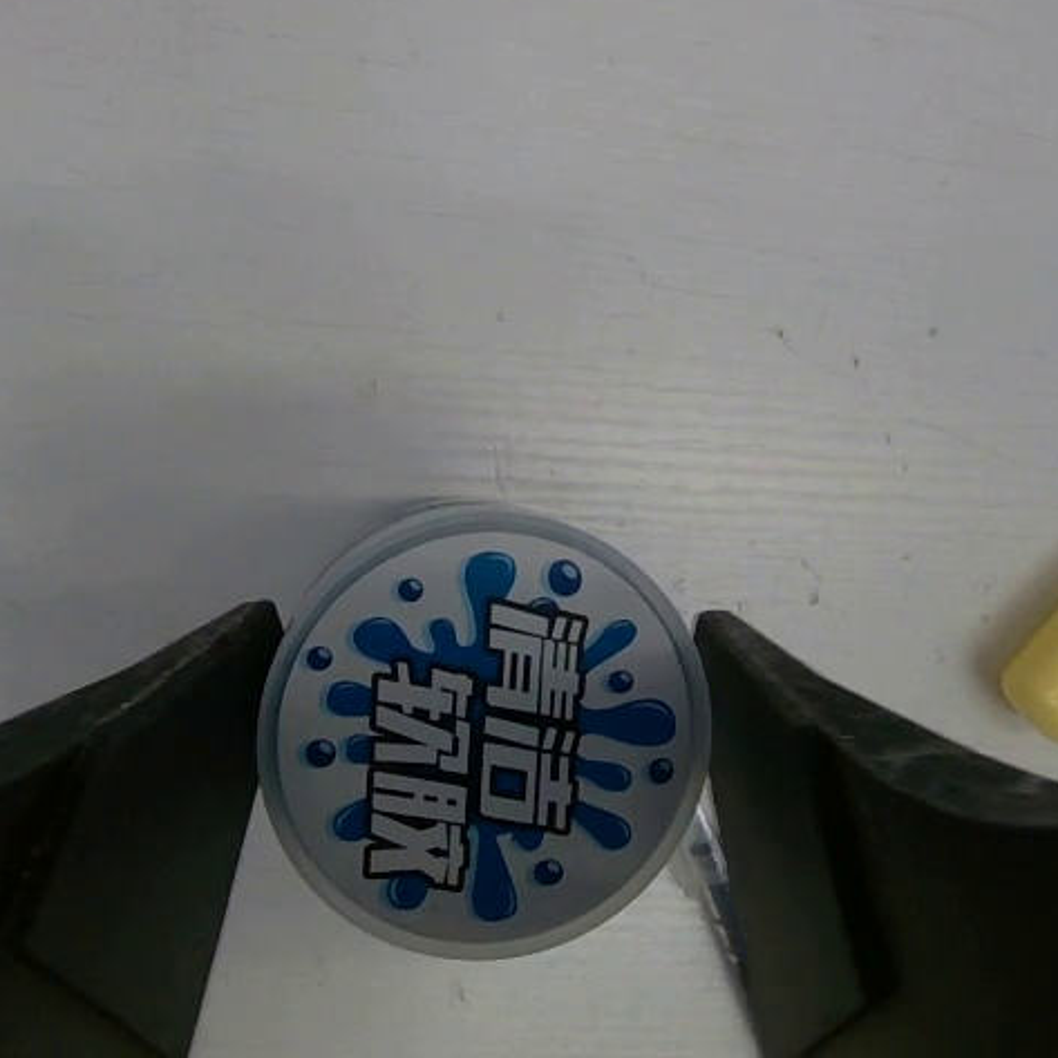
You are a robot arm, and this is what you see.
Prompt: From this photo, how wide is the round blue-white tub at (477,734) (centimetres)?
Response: About 6.2 centimetres

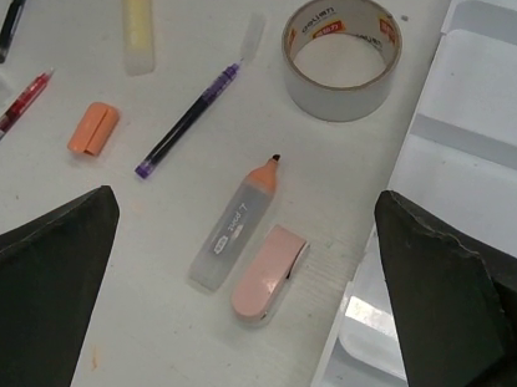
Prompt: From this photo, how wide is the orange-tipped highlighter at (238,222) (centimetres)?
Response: About 2.5 centimetres

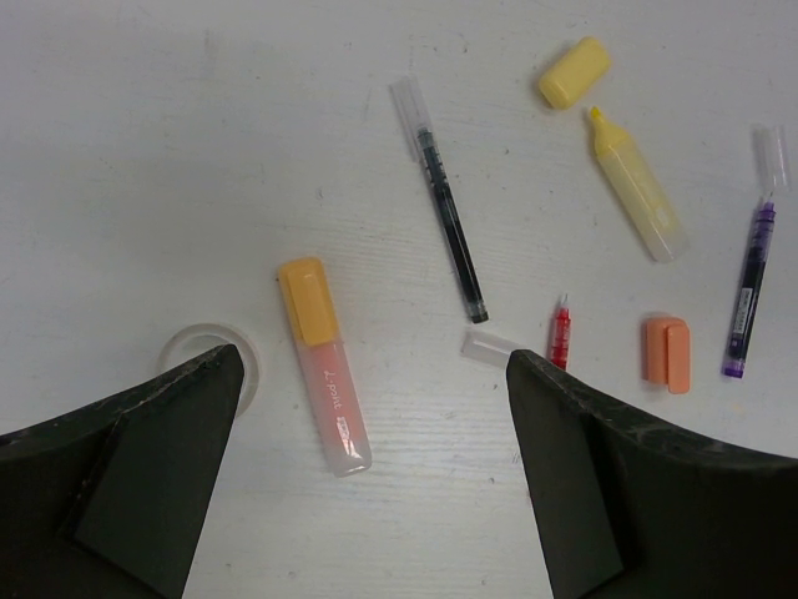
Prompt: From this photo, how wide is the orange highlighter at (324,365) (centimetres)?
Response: About 2.4 centimetres

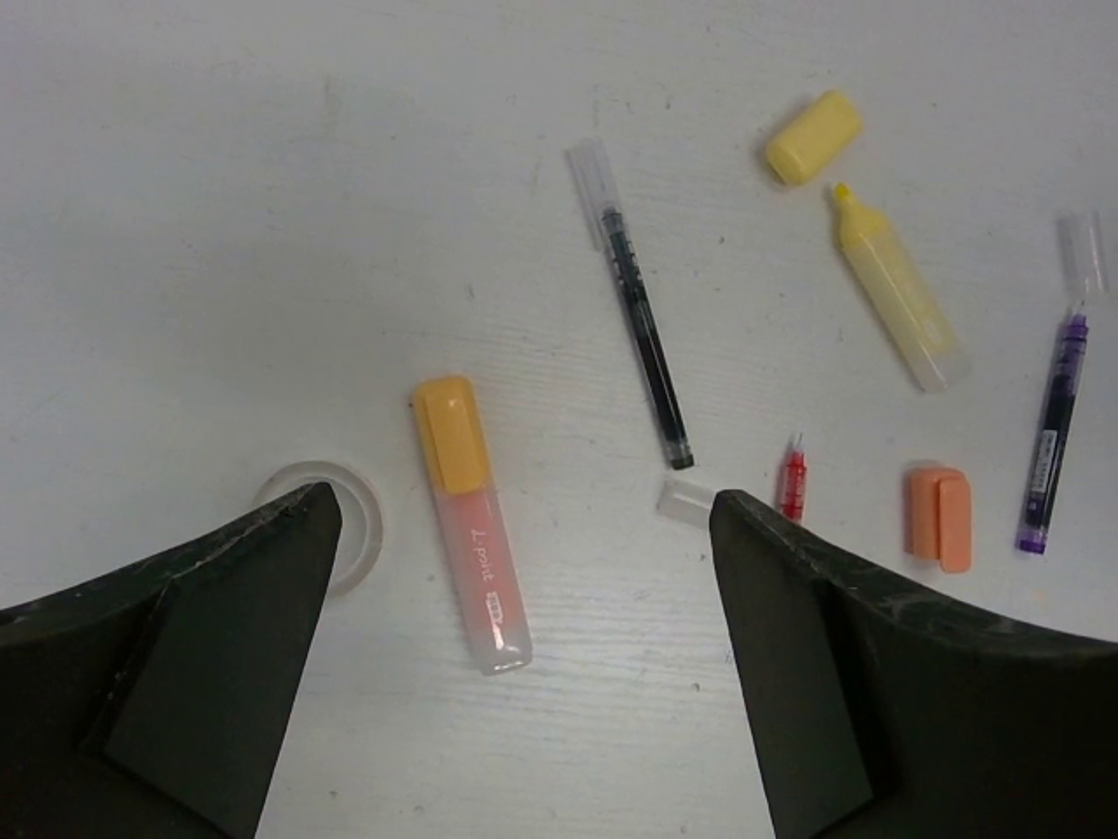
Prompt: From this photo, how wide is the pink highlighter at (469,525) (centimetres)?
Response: About 2.5 centimetres

